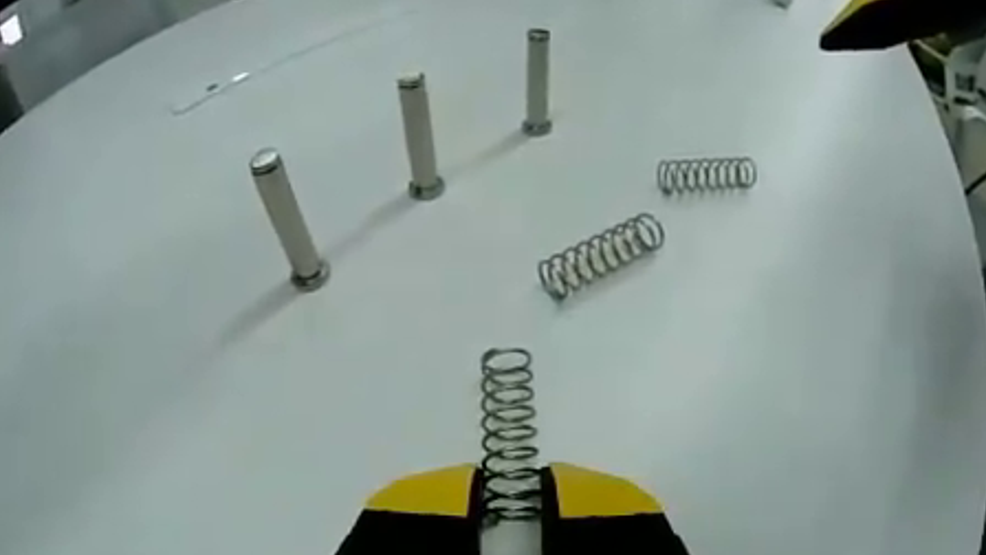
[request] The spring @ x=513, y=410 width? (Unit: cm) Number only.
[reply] 1.6
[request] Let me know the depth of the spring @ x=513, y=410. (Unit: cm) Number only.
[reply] 13.8
